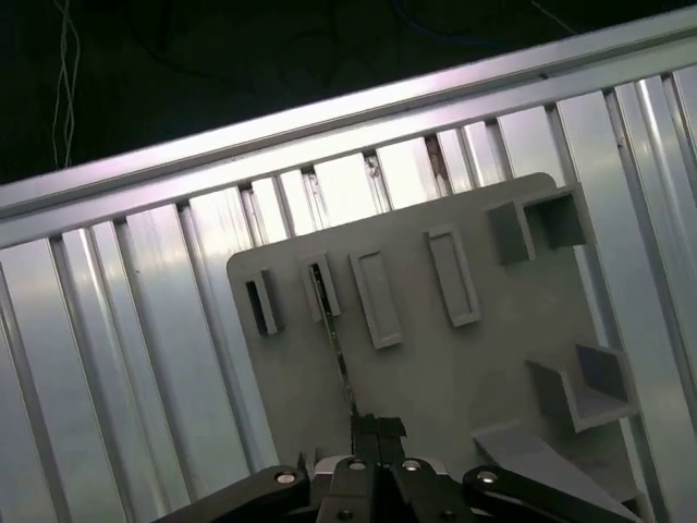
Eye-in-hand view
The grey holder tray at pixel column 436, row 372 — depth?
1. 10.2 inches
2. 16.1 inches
1. 10.2 inches
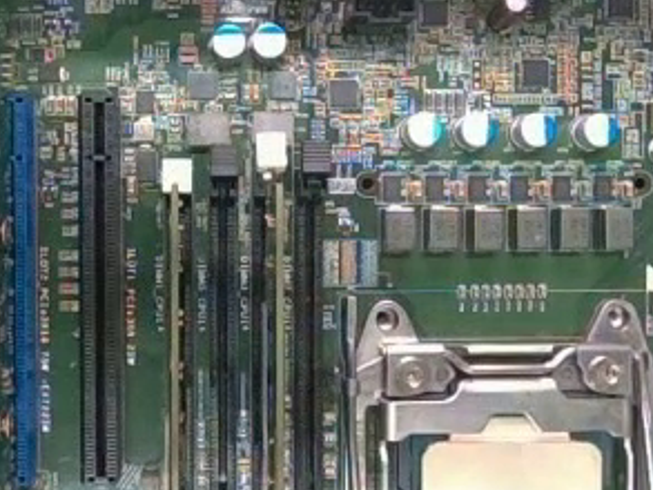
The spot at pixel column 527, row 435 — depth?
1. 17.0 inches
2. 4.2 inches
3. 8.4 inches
3. 8.4 inches
